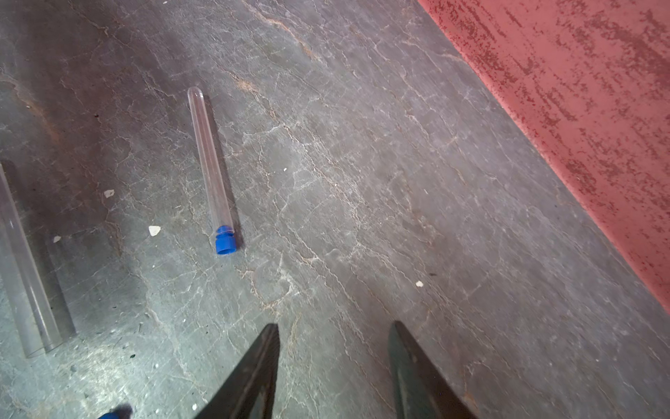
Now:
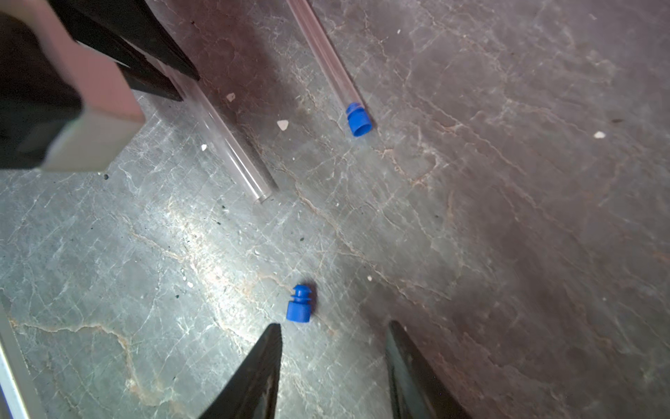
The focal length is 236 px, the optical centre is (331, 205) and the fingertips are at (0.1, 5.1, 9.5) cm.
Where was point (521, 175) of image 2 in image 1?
[357, 311]
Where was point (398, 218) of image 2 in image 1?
[241, 341]
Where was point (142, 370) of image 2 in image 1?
out of view
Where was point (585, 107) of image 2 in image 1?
[412, 259]
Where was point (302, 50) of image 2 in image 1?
[196, 166]
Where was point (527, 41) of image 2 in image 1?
[380, 199]
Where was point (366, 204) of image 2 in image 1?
[213, 323]
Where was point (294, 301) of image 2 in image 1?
out of view
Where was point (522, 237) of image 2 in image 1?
[348, 371]
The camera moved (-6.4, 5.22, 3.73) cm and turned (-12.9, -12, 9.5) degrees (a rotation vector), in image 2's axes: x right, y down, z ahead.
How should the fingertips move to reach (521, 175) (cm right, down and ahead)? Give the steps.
Same point in image 1: (357, 311)
Lens distortion: small
With the camera's turn undone = (357, 311) rotated by (12.9, 12, -9.5) degrees = (418, 246)
Disparity in x = 418 - 521 = -103 px
Pixels from centre = 418 - 331 = 87 px
Depth = (focal length * move right - pixels from centre * move ahead) / disparity = (236 * (-6.4) - 87 * 3.73) / (-103) = (-1510.4 - 324.51) / (-103) = -1834.91 / (-103) = 17.8 cm
Right of the camera = (x - centre x) * depth / focal length = (521 - 331) * 17.8 / 236 = 14.3 cm
Down from the camera = (y - centre y) * depth / focal length = (175 - 205) * 17.8 / 236 = -2.3 cm
Offset = (right, down, depth) - fingertips = (14.3, -2.3, 17.8) - (0.1, 5.1, 9.5) = (14.2, -7.4, 8.3) cm
Between the fingers? no
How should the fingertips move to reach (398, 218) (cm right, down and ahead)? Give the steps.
Same point in image 1: (241, 341)
Lens distortion: small
With the camera's turn undone = (241, 341) rotated by (12.9, 12, -9.5) degrees = (316, 280)
Disparity in x = 316 - 398 = -82 px
Pixels from centre = 316 - 331 = -15 px
Depth = (focal length * move right - pixels from centre * move ahead) / disparity = (236 * (-6.4) - (-15) * 3.73) / (-82) = (-1510.4 - (-55.95)) / (-82) = -1454.45 / (-82) = 17.7 cm
Right of the camera: about 5.1 cm
Down from the camera: about 0.8 cm
Offset = (right, down, depth) - fingertips = (5.1, 0.8, 17.7) - (0.1, 5.1, 9.5) = (5.0, -4.3, 8.2) cm
Between the fingers? no
